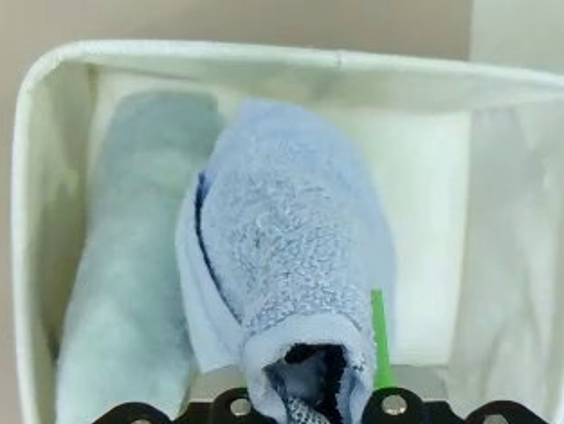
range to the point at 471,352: 43 centimeters
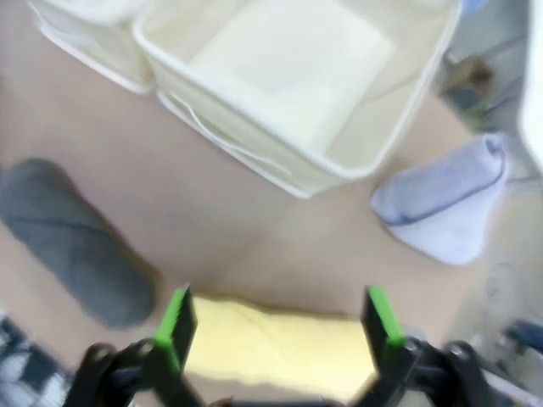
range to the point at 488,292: 146 centimeters
